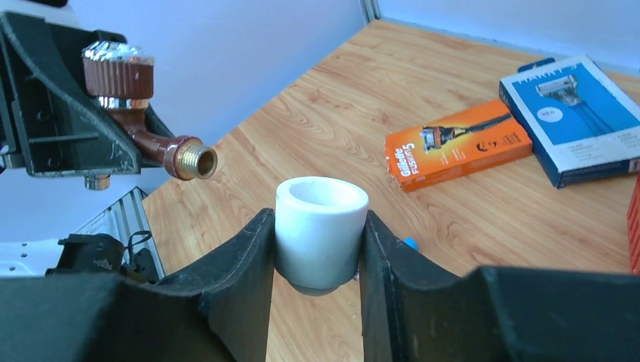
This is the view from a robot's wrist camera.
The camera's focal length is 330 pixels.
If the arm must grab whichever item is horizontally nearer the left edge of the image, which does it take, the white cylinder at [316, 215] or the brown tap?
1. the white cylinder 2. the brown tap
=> 2
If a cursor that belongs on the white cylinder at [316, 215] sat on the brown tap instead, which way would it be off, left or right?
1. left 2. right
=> 1
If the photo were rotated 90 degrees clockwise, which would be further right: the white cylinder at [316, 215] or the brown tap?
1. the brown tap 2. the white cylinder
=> 1
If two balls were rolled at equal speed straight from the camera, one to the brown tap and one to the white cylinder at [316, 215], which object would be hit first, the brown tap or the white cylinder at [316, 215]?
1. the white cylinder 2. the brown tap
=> 1
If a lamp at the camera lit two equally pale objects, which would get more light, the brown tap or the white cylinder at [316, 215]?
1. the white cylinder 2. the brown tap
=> 1
